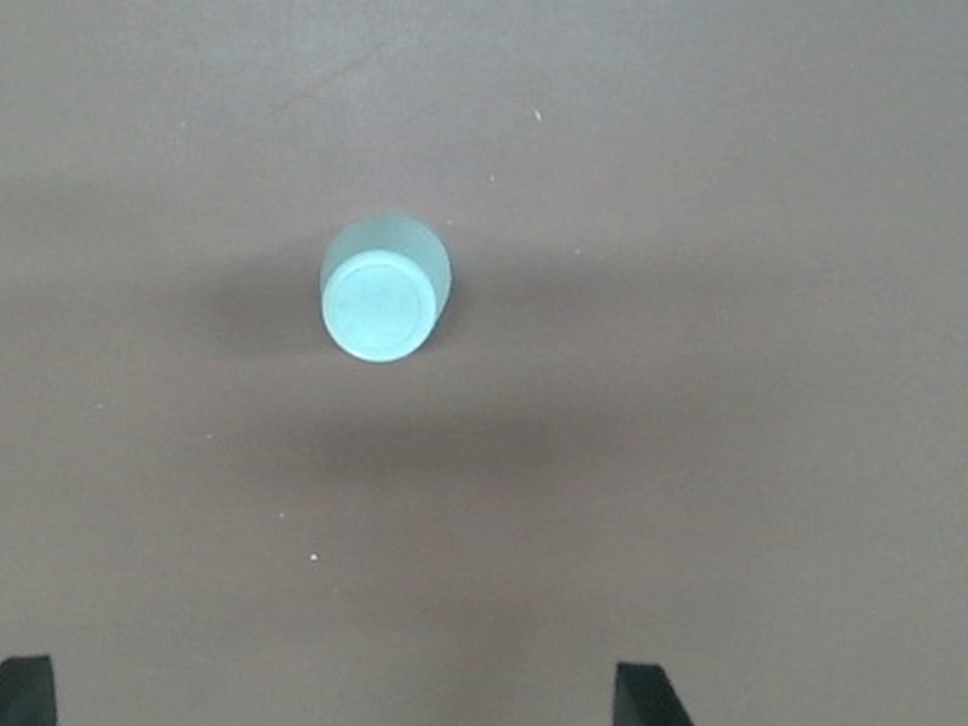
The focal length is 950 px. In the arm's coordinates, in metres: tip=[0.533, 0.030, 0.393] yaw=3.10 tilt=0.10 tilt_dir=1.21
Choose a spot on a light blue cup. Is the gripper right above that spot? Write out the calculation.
Light blue cup: at (387, 262)
Going straight down, the gripper lands at: (398, 329)
Offset right in the picture ≈ -0.005 m
Offset up in the picture ≈ 0.034 m
Picture right, in the arm's axes = (cos(yaw), sin(yaw)) = (cos(3.10), sin(3.10)) = (-0.999, 0.042)
Picture up, in the arm's axes = (-sin(yaw), cos(yaw)) = (-0.042, -0.999)
Move = offset right × picture right + offset up × picture up = -0.005 × (-0.999, 0.042) + 0.034 × (-0.042, -0.999) = (0.004, -0.034) m
Target = tip + move = (0.533, 0.030) + (0.004, -0.034) = (0.537, -0.004) m
Length of the move = √(0.004² + (-0.034)²) = 0.034 m
Lined up (within 0.02 m)? 0.034 ≥ 0.02, so no
